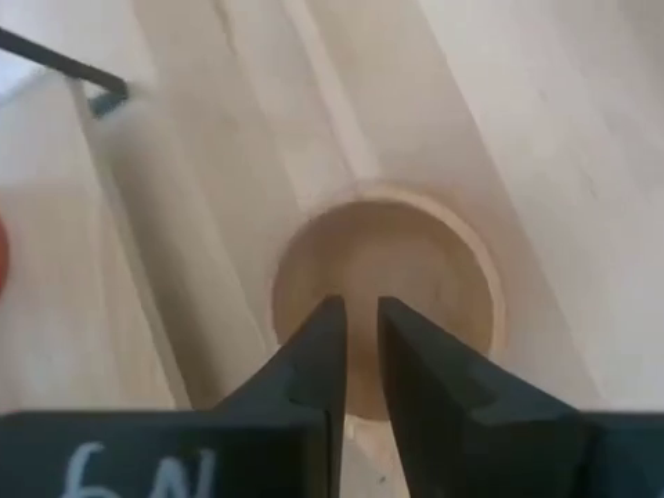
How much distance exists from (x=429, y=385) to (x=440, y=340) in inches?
0.48

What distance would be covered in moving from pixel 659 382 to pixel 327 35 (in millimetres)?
217

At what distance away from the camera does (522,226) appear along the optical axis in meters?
0.20

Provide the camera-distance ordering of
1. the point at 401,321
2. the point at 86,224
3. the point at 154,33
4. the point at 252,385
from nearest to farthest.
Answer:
1. the point at 252,385
2. the point at 401,321
3. the point at 86,224
4. the point at 154,33

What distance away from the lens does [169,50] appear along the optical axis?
0.25 m

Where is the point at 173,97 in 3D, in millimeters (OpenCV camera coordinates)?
(-90, -86, 251)

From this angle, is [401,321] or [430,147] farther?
[430,147]

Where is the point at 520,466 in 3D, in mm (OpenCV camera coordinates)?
(19, 22, 45)

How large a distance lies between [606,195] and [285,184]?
14.7cm

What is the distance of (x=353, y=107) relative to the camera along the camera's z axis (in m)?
0.22

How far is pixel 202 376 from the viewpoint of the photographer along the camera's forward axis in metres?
0.25

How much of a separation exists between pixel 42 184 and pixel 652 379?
30.1cm

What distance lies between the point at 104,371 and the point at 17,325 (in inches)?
2.49

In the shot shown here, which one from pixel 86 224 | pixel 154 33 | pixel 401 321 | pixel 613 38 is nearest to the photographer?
pixel 401 321

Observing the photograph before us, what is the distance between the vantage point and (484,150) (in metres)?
0.21

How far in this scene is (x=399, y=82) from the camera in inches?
8.54

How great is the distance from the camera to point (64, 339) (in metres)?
0.23

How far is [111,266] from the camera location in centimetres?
21.6

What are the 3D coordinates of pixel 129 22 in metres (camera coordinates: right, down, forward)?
(-0.120, -0.134, 0.258)

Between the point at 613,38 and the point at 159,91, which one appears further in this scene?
the point at 159,91

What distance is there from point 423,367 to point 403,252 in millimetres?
121

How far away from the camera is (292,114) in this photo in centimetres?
23.2

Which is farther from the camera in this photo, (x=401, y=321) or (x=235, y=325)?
(x=235, y=325)
